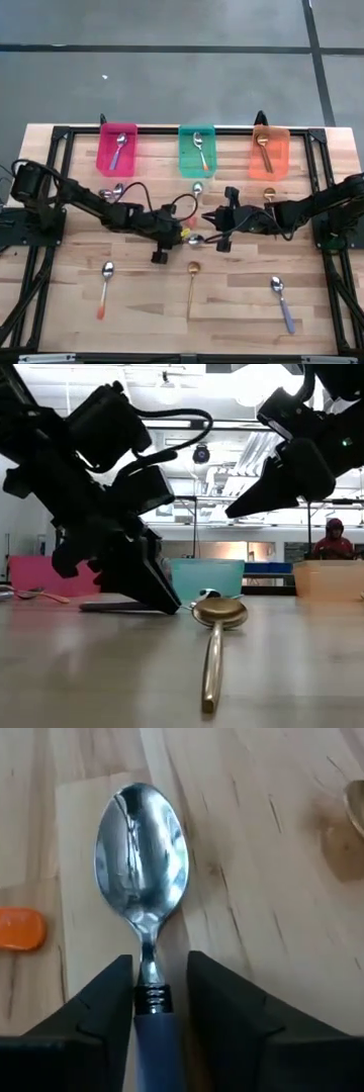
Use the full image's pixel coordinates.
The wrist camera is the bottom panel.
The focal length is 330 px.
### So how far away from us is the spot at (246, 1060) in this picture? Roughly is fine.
The z-distance from the camera to the spot at (246, 1060) is 68 mm.

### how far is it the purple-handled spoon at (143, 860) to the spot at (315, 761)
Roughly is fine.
The segment joining the purple-handled spoon at (143, 860) and the spot at (315, 761) has a length of 78 mm.

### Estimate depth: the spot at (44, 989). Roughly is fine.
From the viewpoint of this photo, the spot at (44, 989) is 92 mm away.

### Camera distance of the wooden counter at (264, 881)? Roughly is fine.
The distance from the camera to the wooden counter at (264, 881) comes out to 107 mm.

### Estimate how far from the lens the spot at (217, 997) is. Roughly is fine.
The image puts the spot at (217, 997) at a depth of 81 mm.

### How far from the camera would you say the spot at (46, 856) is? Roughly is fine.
The range from the camera to the spot at (46, 856) is 108 mm.

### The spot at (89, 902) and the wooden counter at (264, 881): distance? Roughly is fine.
The vector from the spot at (89, 902) to the wooden counter at (264, 881) has a length of 56 mm.

